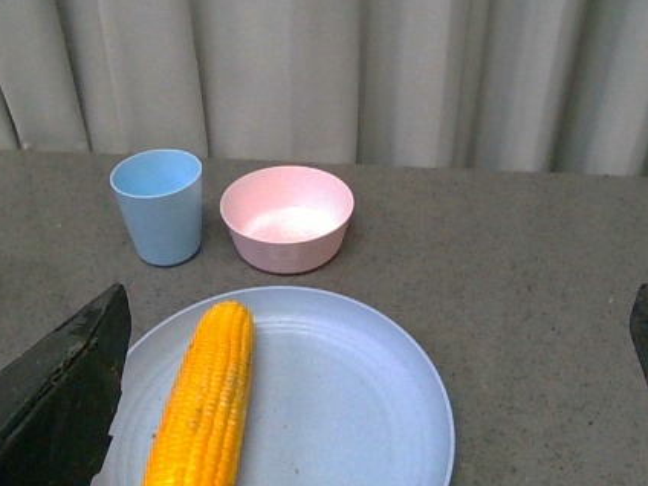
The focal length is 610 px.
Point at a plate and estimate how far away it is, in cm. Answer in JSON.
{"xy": [350, 419], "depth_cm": 39.9}
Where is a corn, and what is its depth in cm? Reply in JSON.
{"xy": [190, 476], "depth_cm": 31.7}
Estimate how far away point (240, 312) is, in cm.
43.3
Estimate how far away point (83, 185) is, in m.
0.66
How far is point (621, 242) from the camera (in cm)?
57.0
